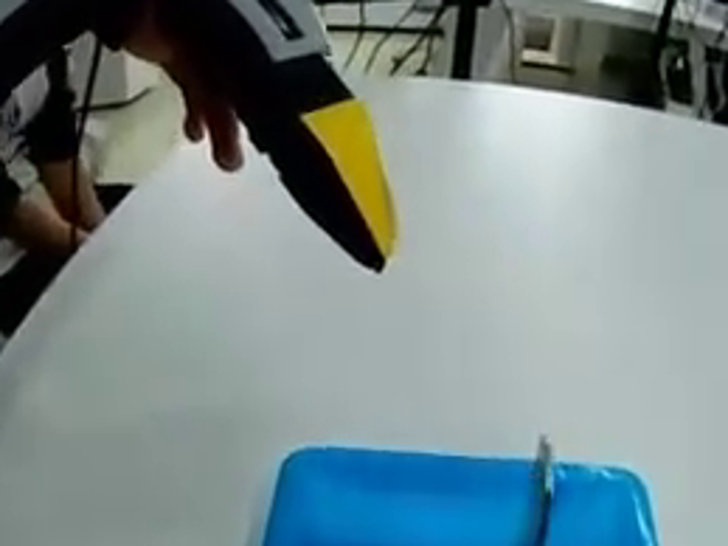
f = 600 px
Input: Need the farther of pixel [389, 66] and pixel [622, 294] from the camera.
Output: Pixel [389, 66]
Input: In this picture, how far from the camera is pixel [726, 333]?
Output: Around 322 millimetres
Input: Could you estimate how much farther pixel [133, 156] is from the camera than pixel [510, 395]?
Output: Around 2229 millimetres
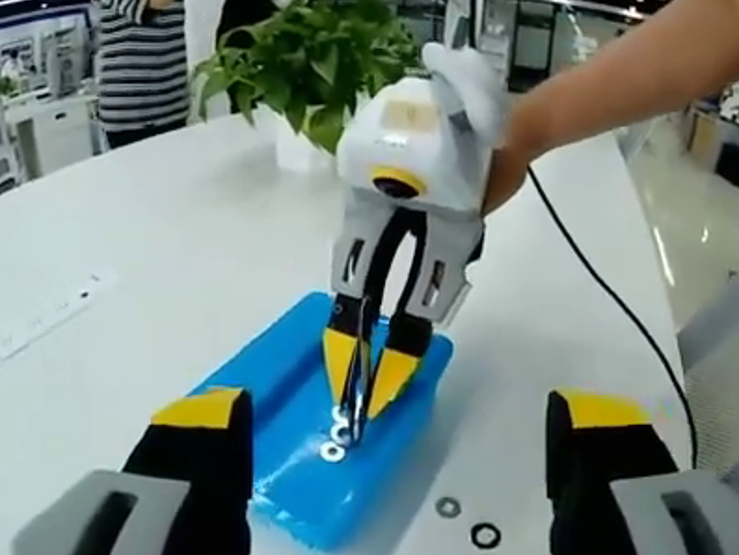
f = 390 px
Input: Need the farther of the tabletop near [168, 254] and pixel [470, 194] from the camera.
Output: The tabletop near [168, 254]
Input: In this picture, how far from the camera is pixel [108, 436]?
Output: Around 236 millimetres
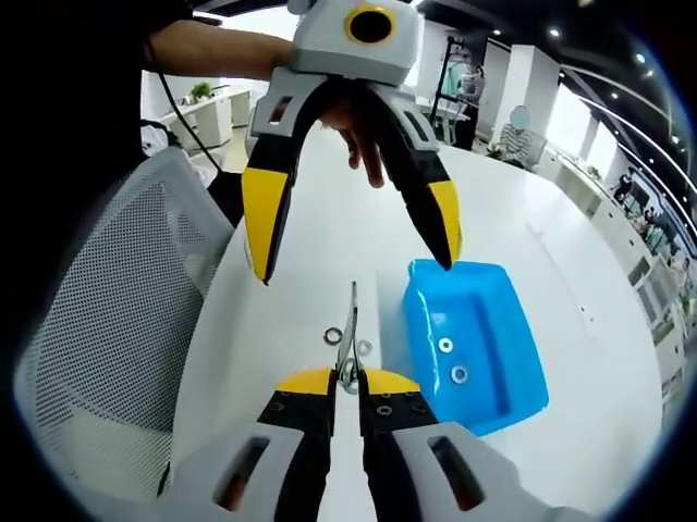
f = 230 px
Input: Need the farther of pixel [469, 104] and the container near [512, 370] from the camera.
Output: Pixel [469, 104]
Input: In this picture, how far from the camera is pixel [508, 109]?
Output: Around 2476 millimetres
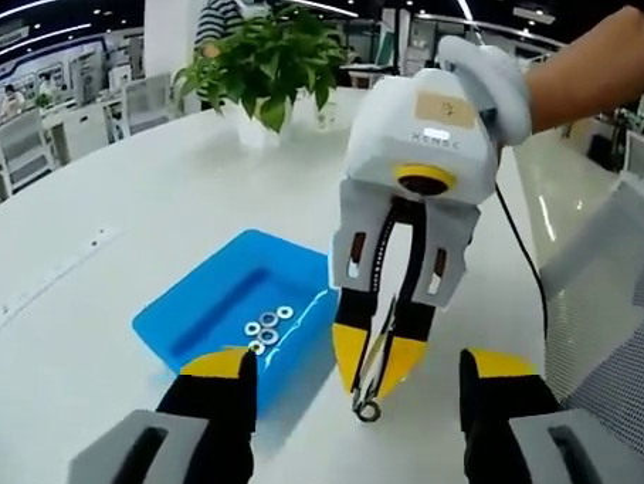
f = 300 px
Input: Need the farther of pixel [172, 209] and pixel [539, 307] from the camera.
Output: Pixel [172, 209]
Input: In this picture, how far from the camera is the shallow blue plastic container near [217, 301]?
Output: Around 293 millimetres
